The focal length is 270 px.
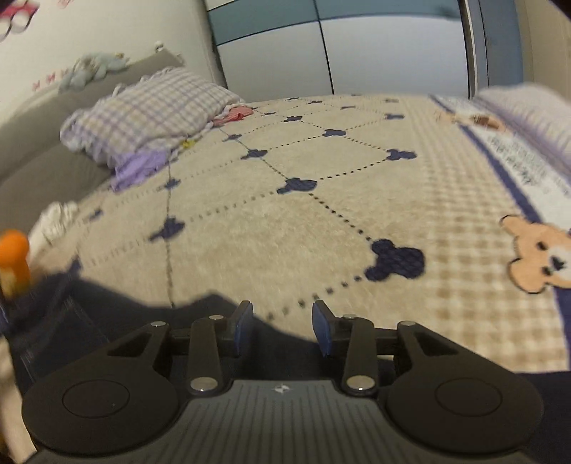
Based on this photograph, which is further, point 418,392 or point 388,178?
point 388,178

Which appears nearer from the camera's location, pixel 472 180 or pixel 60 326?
pixel 60 326

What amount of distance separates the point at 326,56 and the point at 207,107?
2.944 ft

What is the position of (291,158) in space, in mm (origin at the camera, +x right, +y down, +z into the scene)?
(17, -161, 493)

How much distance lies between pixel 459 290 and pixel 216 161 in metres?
0.54

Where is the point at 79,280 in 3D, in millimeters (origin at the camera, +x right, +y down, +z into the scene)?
(-242, 46, 247)

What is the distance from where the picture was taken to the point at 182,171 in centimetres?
58.2

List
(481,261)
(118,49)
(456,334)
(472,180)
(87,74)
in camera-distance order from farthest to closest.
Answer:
(118,49)
(87,74)
(472,180)
(481,261)
(456,334)

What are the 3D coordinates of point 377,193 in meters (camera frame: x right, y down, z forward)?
(0.126, -0.064, 0.333)

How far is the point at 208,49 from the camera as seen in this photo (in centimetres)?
144.7

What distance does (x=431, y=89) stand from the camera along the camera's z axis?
3.788ft

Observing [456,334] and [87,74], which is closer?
[456,334]

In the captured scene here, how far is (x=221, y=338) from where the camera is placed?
0.283ft

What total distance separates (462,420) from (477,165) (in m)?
0.46

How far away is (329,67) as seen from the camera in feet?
4.33

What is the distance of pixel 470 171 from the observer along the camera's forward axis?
1.105 ft

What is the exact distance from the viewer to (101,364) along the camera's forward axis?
55 mm

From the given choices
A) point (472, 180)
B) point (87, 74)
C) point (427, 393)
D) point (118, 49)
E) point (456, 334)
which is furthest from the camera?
point (118, 49)

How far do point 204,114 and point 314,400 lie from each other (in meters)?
0.98

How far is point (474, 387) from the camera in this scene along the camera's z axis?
45mm

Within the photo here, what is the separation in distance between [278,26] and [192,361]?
178.4cm

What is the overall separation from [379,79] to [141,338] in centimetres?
163.4

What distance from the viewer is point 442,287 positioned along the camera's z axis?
7.72 inches
